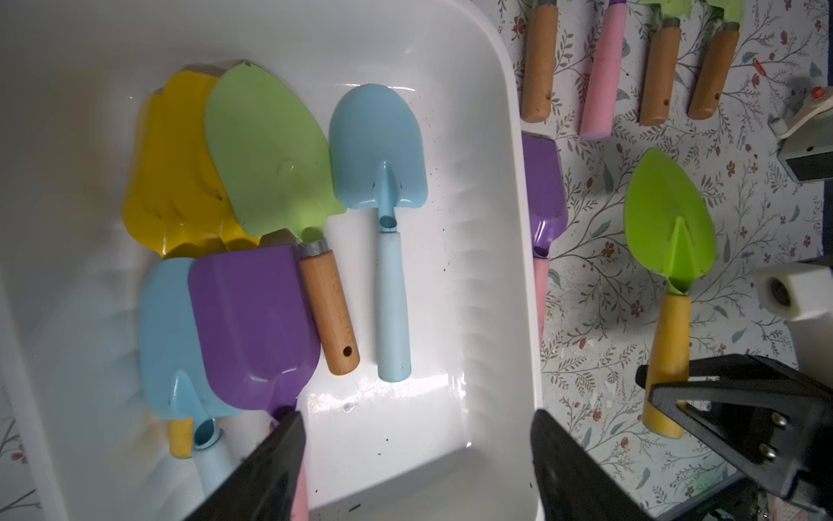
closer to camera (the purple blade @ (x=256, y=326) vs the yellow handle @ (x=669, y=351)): purple blade
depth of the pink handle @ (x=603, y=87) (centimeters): 25
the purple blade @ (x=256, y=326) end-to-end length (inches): 4
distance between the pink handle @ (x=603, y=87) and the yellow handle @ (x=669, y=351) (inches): 8
